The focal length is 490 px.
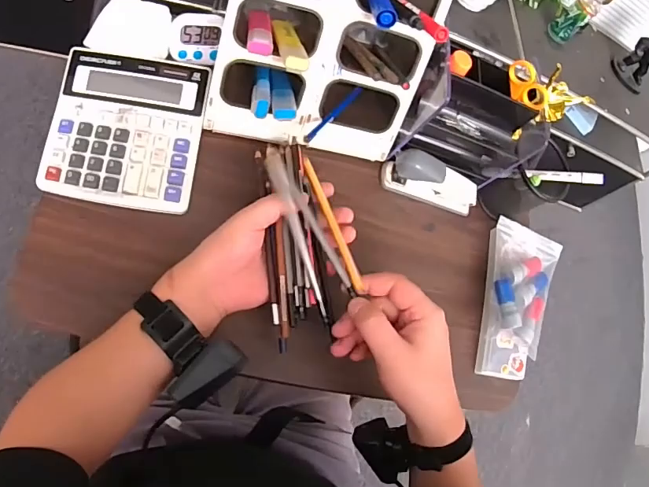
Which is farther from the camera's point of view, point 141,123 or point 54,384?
point 141,123

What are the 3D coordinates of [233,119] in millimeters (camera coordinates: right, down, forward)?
(-93, -129, 490)

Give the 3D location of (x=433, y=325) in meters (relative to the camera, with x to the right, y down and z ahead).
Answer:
(0.095, 0.070, 0.408)

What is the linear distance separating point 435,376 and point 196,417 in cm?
33.6

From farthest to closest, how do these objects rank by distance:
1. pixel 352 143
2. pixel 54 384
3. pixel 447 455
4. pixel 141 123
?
1. pixel 352 143
2. pixel 141 123
3. pixel 447 455
4. pixel 54 384

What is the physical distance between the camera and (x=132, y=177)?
44.9cm

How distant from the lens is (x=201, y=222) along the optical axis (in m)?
0.474

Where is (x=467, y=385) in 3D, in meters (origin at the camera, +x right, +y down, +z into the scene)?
(0.178, 0.171, 0.556)

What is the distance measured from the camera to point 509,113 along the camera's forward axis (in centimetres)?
53.9

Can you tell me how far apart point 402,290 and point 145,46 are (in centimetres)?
38.5

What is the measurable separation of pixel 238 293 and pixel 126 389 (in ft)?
0.435

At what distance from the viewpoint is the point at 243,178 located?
51.5cm

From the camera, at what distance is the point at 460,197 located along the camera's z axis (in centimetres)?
58.3

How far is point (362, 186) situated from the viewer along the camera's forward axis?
21.91 inches

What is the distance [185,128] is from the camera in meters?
0.478

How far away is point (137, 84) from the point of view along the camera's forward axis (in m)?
0.467

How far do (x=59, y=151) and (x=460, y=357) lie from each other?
499mm

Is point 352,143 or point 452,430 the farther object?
point 352,143

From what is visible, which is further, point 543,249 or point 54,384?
point 543,249

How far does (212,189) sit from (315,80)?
0.512 ft

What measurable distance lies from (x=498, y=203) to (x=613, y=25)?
1200mm

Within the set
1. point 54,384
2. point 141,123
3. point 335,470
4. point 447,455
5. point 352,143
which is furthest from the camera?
point 335,470

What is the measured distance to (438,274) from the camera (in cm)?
54.1
